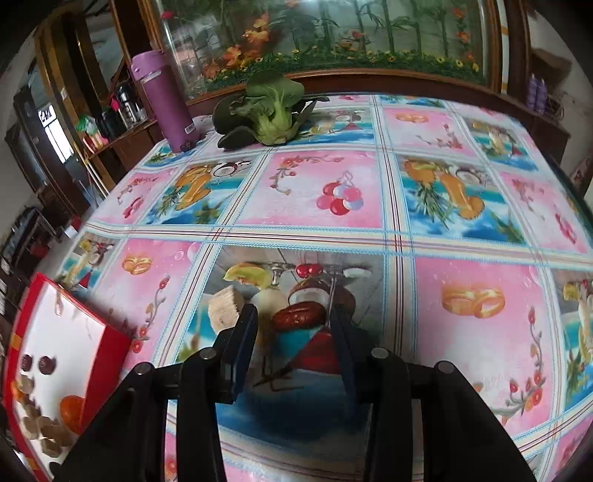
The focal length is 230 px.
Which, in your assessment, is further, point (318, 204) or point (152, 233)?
point (152, 233)

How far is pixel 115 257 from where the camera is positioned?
0.21 metres

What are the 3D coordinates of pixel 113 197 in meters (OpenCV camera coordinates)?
(-0.316, -0.093, 0.301)

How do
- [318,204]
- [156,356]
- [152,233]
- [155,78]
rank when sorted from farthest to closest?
[155,78], [152,233], [318,204], [156,356]

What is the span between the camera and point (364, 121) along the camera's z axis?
29.3cm

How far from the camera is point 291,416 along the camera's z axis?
97 millimetres

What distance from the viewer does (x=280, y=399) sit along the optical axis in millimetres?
104

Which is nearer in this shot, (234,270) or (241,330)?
(241,330)

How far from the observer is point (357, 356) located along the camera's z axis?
77 mm

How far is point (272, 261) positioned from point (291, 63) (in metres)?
1.19

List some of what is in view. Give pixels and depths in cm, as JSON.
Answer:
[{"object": "tablecloth", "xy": [463, 208], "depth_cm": 16.0}, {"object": "date", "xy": [298, 316], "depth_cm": 12.5}]

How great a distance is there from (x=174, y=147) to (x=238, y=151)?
172 mm

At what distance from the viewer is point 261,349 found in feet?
0.41

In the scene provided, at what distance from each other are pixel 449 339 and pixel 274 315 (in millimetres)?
107

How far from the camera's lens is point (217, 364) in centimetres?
7.3

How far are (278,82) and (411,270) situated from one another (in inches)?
11.04

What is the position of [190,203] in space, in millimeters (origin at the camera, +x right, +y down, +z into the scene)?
(-117, -53, 235)

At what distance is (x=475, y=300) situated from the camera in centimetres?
11.2
